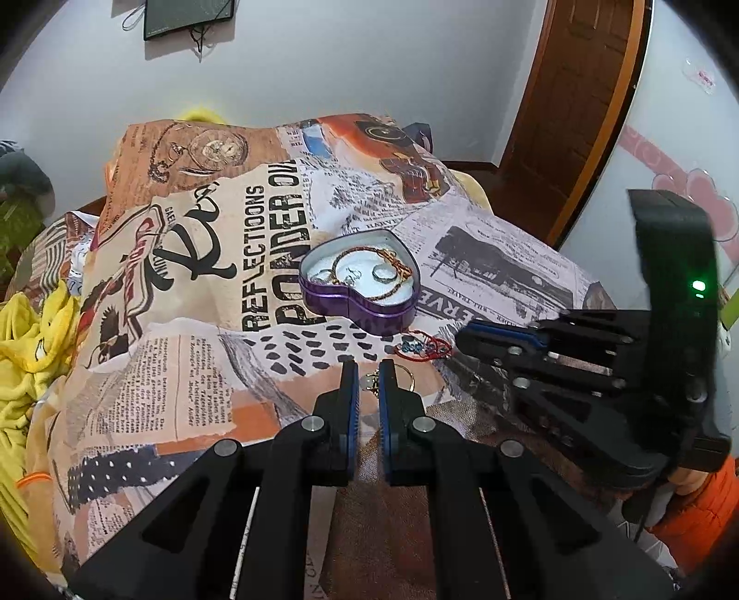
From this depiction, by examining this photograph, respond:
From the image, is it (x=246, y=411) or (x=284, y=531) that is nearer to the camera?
(x=284, y=531)

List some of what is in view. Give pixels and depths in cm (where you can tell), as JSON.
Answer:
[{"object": "big printed blanket", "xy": [194, 323], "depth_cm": 17.7}, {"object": "purple heart tin", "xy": [370, 314], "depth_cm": 21.2}, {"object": "brown door", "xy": [578, 116], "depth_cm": 114.1}, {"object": "silver ring", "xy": [384, 275]}]

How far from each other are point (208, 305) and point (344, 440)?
0.596ft

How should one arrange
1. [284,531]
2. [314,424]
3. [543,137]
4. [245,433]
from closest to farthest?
[284,531]
[314,424]
[245,433]
[543,137]

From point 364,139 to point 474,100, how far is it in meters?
1.451

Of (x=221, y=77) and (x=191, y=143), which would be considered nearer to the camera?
(x=191, y=143)

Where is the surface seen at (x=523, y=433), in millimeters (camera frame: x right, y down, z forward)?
(107, 95, 162)

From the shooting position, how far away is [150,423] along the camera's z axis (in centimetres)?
11.5

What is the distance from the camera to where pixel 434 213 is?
0.353 m

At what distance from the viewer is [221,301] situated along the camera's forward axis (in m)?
0.216

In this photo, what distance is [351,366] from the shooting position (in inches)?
4.60

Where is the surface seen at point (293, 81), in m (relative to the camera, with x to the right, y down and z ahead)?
(-0.360, -1.017, 1.016)

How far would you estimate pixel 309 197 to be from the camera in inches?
12.98

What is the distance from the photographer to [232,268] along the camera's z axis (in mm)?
250

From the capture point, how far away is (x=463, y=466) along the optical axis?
6.1 cm

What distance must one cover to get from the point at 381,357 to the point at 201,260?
19.2 centimetres

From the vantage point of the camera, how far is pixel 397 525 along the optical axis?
11.4 cm

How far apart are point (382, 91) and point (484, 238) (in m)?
1.385
